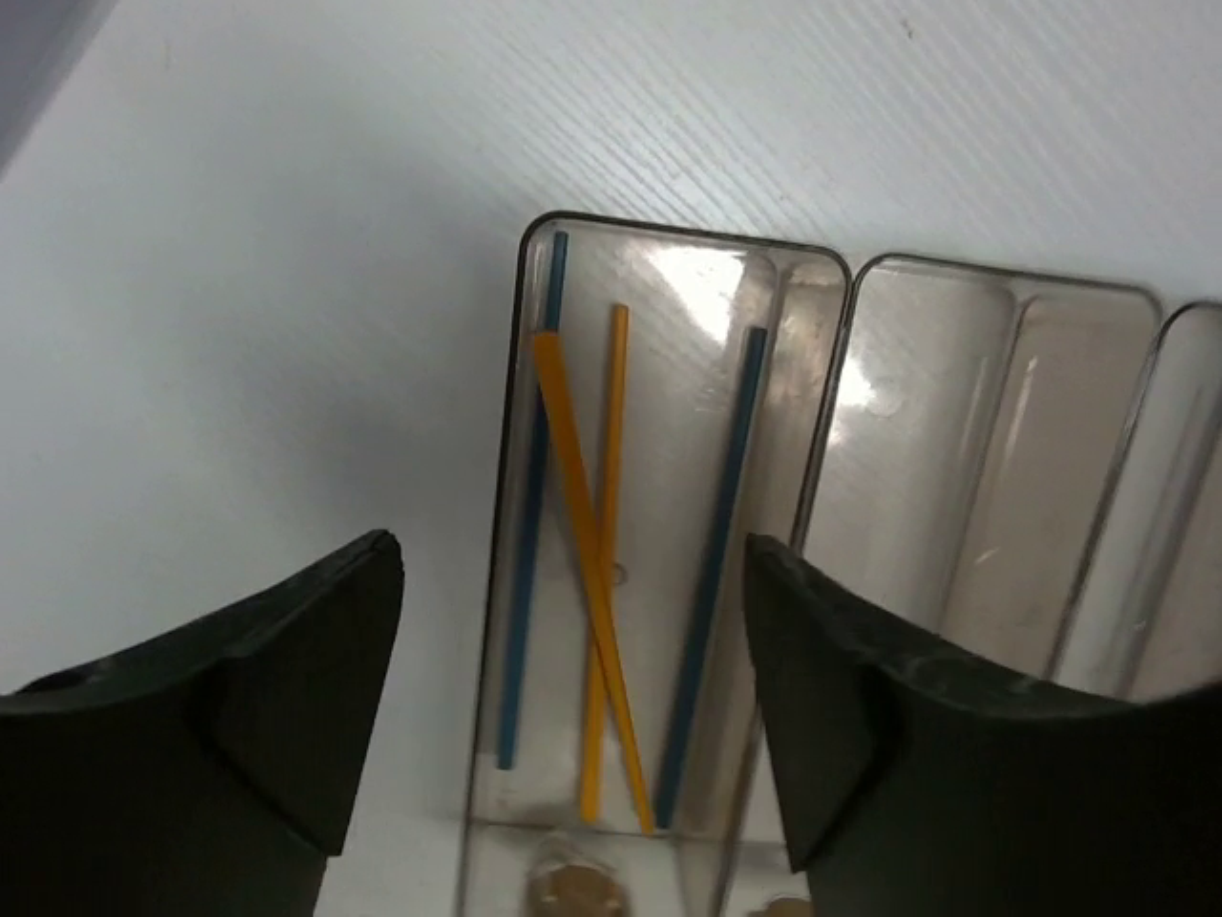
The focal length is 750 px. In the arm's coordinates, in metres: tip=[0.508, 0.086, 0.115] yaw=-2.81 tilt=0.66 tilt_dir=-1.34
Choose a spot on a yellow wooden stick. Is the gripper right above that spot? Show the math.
Yellow wooden stick: at (548, 358)
Going straight down, the gripper lands at: (560, 446)
Offset right in the image ≈ -0.004 m
Offset up in the image ≈ 0.030 m
Image right, in the arm's axes = (cos(yaw), sin(yaw)) = (cos(-2.81), sin(-2.81)) = (-0.946, -0.326)
Image up, in the arm's axes = (-sin(yaw), cos(yaw)) = (0.326, -0.946)
Move = offset right × image right + offset up × image up = -0.004 × (-0.946, -0.326) + 0.030 × (0.326, -0.946) = (0.014, -0.027) m
New position = tip + move = (0.508, 0.086) + (0.014, -0.027) = (0.522, 0.059) m
Distance to move = √(0.014² + (-0.027)²) = 0.030 m
Lined up (within 0.02 m)? 0.030 ≥ 0.02, so no
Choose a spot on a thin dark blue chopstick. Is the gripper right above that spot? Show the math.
Thin dark blue chopstick: at (757, 335)
Going straight down, the gripper lands at: (560, 446)
Offset right in the image ≈ 0.062 m
Offset up in the image ≈ 0.037 m
Image right, in the arm's axes = (cos(yaw), sin(yaw)) = (cos(-2.81), sin(-2.81)) = (-0.946, -0.326)
Image up, in the arm's axes = (-sin(yaw), cos(yaw)) = (0.326, -0.946)
Move = offset right × image right + offset up × image up = 0.062 × (-0.946, -0.326) + 0.037 × (0.326, -0.946) = (-0.047, -0.055) m
New position = tip + move = (0.508, 0.086) + (-0.047, -0.055) = (0.461, 0.031) m
Distance to move = √((-0.047)² + (-0.055)²) = 0.072 m
Lined up (within 0.02 m)? 0.072 ≥ 0.02, so no
